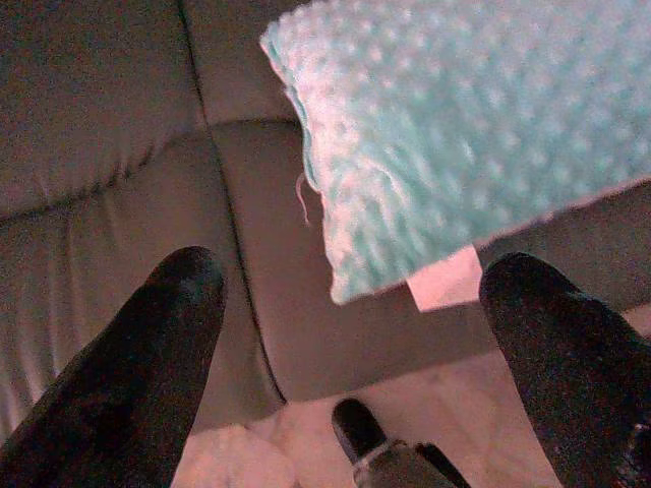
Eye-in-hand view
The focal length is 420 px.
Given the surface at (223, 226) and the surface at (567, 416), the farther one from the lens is the surface at (223, 226).
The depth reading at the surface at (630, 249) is 0.32 m.
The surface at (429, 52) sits 0.25 m from the camera.
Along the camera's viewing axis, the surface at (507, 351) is 0.09 m out.
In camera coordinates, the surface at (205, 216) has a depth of 0.34 m.
